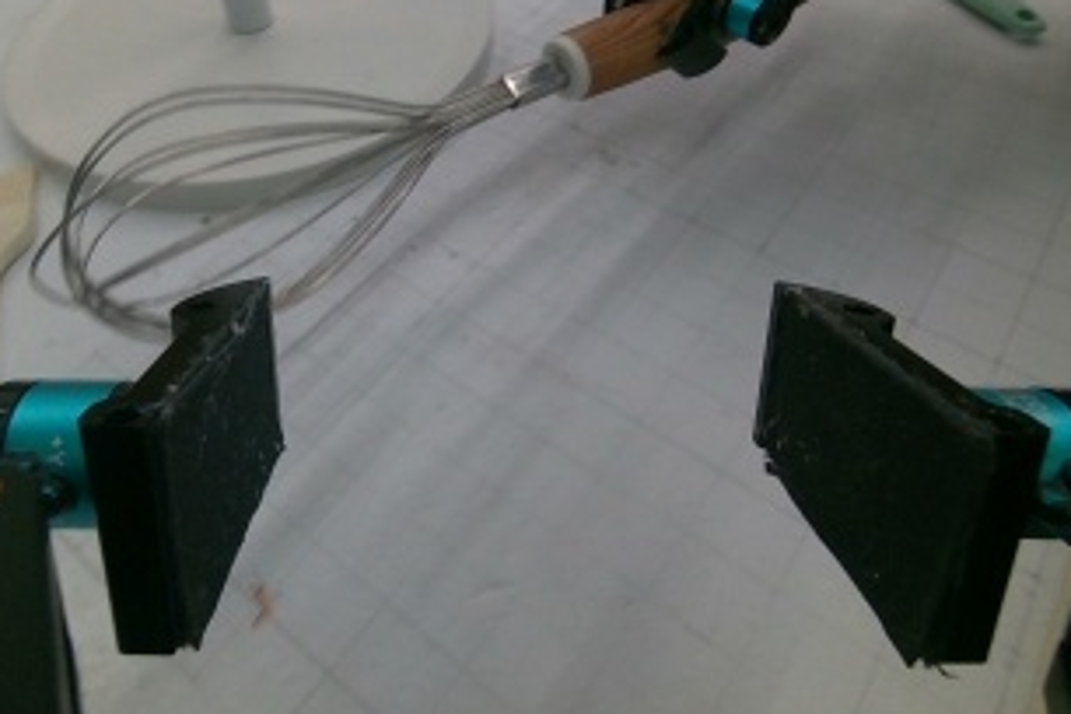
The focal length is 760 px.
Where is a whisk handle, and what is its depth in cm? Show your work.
Pixel: (607, 50)
Endpoints: (618, 13), (643, 75)
Apparent size = √((643 - 618)² + (75 - 13)²) = 67 px
True size ≈ 2.0 cm
Distance from the camera = focal length · true size / apparent size = 760 · 2.0 / 67 = 22.7 cm
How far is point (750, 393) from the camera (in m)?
0.212
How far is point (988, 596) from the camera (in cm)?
6.9
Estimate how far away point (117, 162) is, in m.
0.272
